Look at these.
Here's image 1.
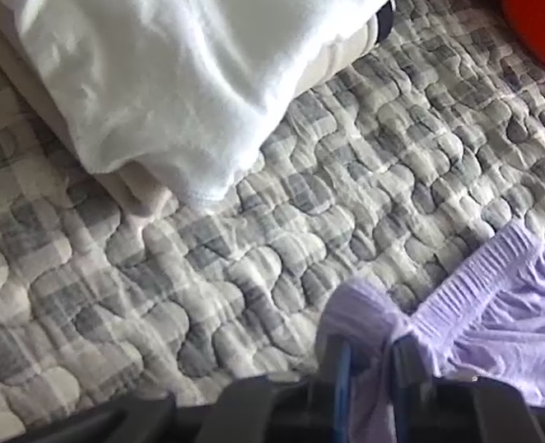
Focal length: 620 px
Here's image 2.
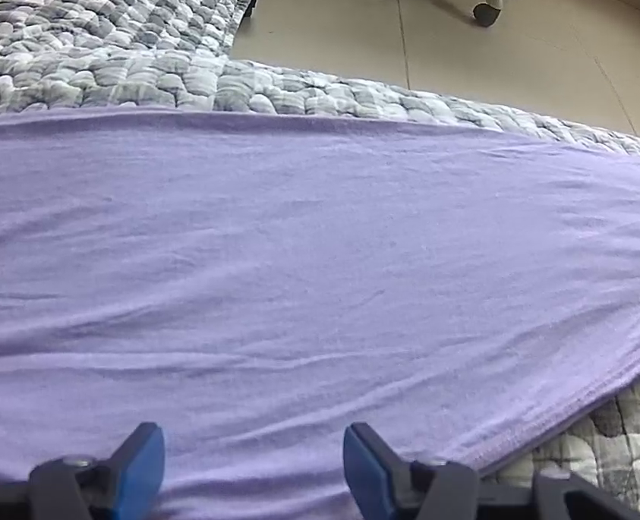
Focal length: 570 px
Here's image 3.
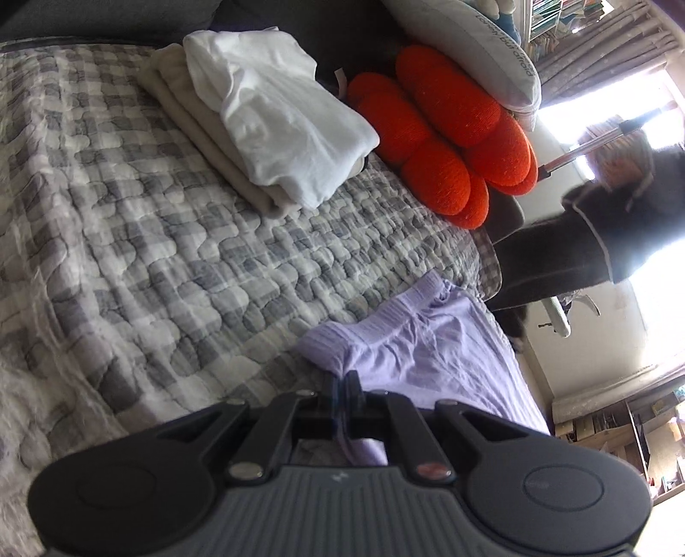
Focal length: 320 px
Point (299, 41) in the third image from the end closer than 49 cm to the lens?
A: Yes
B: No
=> A
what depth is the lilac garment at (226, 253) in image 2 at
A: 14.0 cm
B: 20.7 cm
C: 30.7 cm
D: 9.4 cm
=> B
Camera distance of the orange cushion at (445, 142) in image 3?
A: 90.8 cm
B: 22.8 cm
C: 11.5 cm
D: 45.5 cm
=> D
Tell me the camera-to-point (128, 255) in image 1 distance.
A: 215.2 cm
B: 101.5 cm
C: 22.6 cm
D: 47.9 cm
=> C
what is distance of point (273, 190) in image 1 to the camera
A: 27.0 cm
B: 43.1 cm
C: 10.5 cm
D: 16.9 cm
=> A
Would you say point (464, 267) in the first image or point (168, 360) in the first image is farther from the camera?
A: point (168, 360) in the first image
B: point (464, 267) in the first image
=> B
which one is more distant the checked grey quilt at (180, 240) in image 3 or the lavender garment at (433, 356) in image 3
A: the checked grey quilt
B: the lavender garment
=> B
